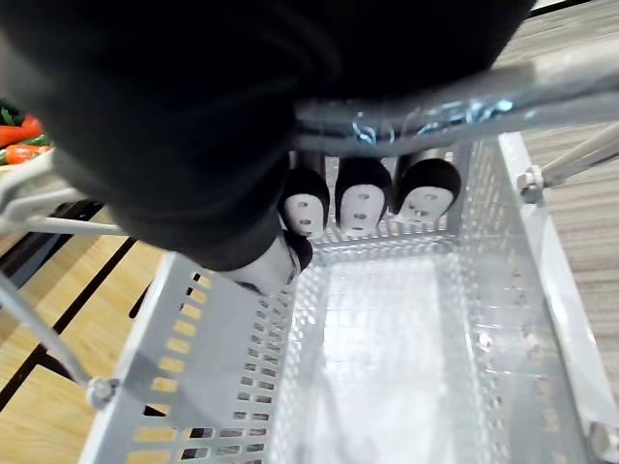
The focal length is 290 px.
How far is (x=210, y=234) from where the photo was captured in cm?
7.1

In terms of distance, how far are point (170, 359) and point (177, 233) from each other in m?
0.18

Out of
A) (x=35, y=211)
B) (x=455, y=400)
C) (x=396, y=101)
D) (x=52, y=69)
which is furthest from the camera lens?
(x=455, y=400)

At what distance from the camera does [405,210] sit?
0.10m

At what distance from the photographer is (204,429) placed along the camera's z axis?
235mm

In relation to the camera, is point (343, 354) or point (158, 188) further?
point (343, 354)

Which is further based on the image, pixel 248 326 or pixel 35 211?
pixel 248 326

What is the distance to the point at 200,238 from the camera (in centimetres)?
7.1

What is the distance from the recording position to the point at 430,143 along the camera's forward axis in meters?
0.07

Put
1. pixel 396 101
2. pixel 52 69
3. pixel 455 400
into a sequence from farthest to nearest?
pixel 455 400 > pixel 396 101 > pixel 52 69

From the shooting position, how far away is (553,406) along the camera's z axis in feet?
0.39

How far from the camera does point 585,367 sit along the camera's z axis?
0.332 ft

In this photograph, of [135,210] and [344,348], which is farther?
[344,348]

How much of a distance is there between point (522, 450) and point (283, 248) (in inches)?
8.77

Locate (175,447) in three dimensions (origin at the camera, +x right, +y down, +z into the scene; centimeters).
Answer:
(-8.8, 14.2, 20.3)

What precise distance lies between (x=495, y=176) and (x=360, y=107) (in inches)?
7.02

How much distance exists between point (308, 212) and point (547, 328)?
0.374 ft

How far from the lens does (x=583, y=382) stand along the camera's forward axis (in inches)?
3.90

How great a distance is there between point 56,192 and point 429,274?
0.36 m

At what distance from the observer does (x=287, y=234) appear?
11.3 centimetres

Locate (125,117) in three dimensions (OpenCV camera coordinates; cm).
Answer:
(-2.7, -2.0, 4.5)

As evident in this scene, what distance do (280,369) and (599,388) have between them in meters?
0.30

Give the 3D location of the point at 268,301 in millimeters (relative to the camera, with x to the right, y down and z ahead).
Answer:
(-40, 70, 353)
